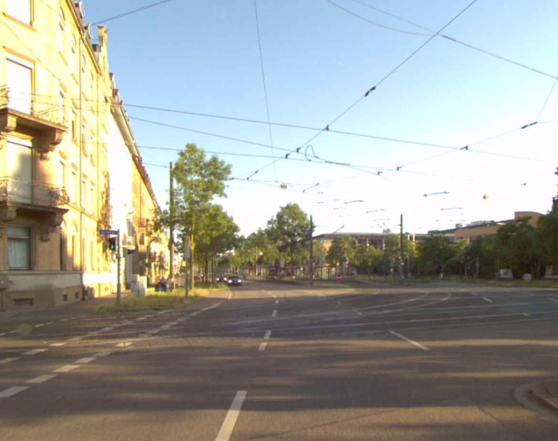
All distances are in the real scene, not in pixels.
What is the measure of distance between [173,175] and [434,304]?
20890mm

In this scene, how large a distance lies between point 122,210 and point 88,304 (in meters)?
19.8

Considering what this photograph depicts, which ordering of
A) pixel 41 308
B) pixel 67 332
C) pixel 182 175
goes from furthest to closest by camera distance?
pixel 182 175 → pixel 41 308 → pixel 67 332

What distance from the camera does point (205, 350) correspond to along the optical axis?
930 cm

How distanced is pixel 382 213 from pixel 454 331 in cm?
1711

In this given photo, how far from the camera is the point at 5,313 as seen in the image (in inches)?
690

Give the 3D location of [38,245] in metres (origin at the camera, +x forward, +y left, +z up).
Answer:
(19.14, 10.25, -1.15)

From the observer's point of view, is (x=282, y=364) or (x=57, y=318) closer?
(x=282, y=364)

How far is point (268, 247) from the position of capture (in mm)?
76853

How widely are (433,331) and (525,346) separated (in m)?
3.07

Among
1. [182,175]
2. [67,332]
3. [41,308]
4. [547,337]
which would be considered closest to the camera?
[547,337]

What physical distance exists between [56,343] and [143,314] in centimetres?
731

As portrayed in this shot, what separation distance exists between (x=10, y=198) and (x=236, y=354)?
14.5 meters

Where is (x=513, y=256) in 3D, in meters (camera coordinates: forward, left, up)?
(51.93, -28.87, -4.54)

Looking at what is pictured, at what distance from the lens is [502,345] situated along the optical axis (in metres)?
9.72

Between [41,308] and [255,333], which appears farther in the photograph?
[41,308]

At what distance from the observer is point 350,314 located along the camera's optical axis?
18.1 m

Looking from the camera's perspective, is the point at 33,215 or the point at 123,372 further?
the point at 33,215

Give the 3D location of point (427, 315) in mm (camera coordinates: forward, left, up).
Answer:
(17504, -6231, -3943)

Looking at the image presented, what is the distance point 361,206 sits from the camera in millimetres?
24838

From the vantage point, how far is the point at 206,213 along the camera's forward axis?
29.8 meters

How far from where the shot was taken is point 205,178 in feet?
109

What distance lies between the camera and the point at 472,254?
6867 cm
